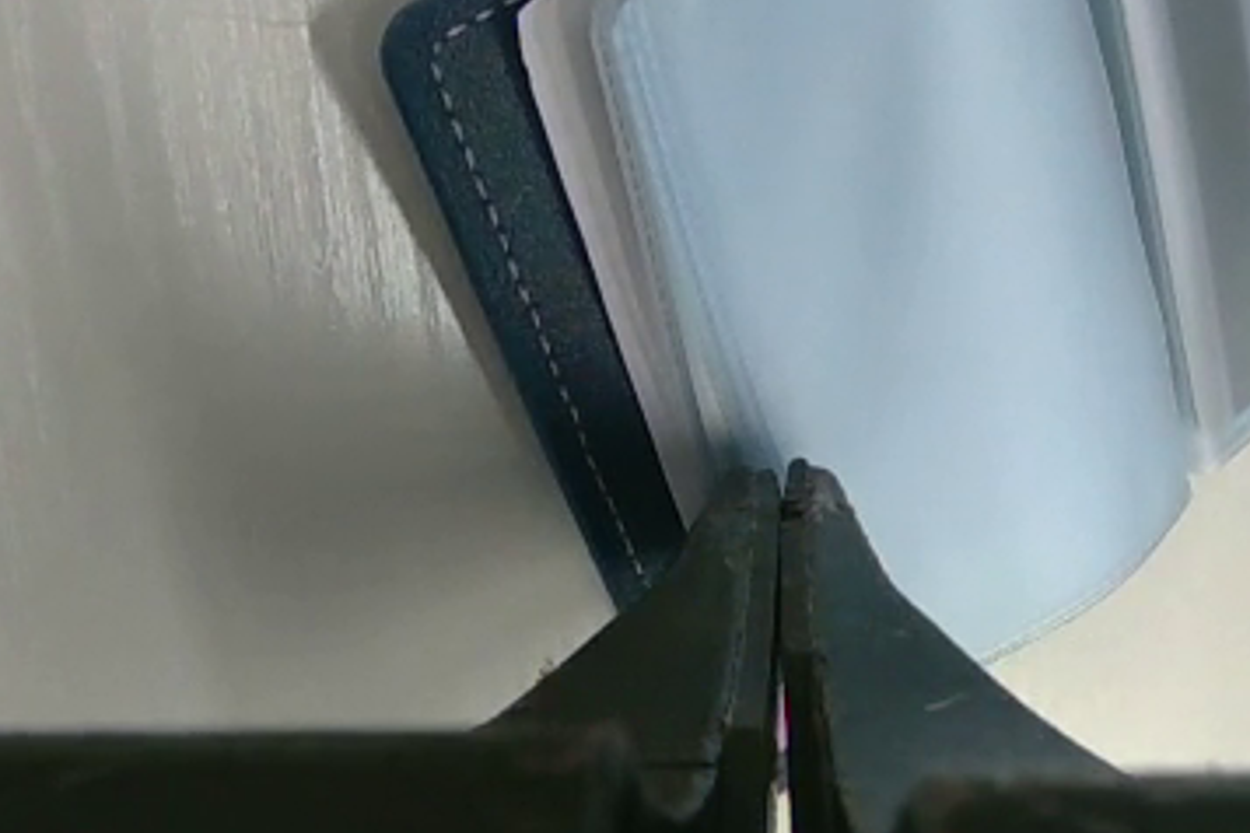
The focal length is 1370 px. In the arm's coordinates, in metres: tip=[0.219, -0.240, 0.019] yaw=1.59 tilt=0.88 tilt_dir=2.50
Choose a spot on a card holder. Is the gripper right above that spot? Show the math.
Card holder: pixel (978, 141)
Where the gripper would land: (731, 479)
Gap right in the image ≈ 0.027 m
Gap up in the image ≈ 0.038 m
Image right, in the arm's axes = (cos(yaw), sin(yaw)) = (cos(1.59), sin(1.59)) = (-0.019, 1.000)
Image up, in the arm's axes = (-sin(yaw), cos(yaw)) = (-1.000, -0.019)
Move = gap right · image right + gap up · image up = 0.027 · (-0.019, 1.000) + 0.038 · (-1.000, -0.019) = (-0.039, 0.026) m
Goal = tip + move = (0.219, -0.240) + (-0.039, 0.026) = (0.180, -0.214) m
Length of the move = √((-0.039)² + 0.026²) = 0.047 m
Lined up (within 0.02 m)? 0.047 ≥ 0.02, so no
